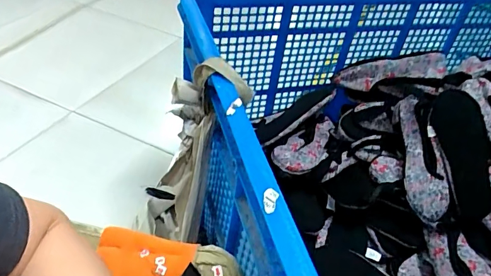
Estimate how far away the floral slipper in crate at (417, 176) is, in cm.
80.1
